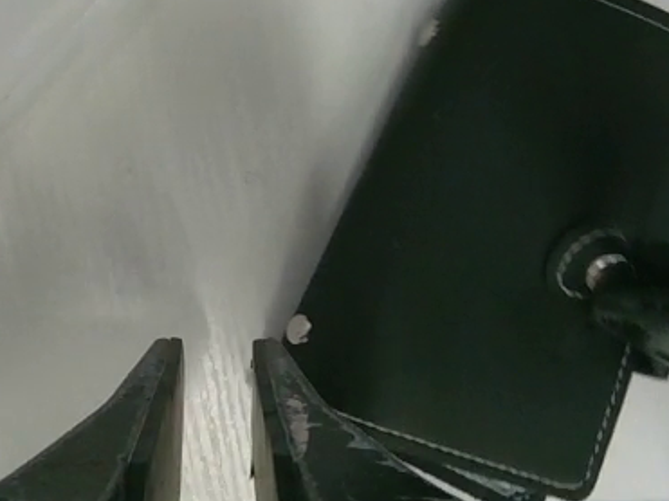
Input: From the camera, how far is the point at (325, 424)? Use meters. Number only.
Output: 0.100
Input: If I'm looking through this camera, how far away is the point at (471, 27)? Use meters. Number only.
Output: 0.173
Input: dist the point at (471, 27) to the point at (484, 491)? Use meters. Number only.
Output: 0.100
Input: Could you tell me how far apart the point at (325, 424) and the point at (491, 467) really are? Use meters. Number only.
Output: 0.084
Input: Depth of the point at (484, 491) from the viewer? Use meters. Number only.
Output: 0.175
